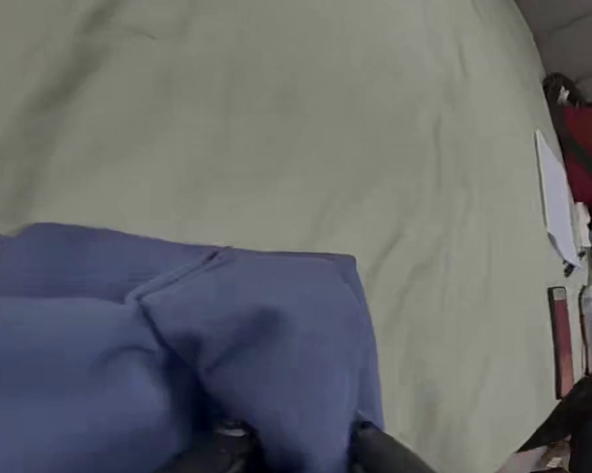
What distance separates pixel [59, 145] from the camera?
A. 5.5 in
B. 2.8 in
A.

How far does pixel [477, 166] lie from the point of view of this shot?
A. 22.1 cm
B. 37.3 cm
B.

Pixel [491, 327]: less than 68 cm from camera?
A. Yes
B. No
A.

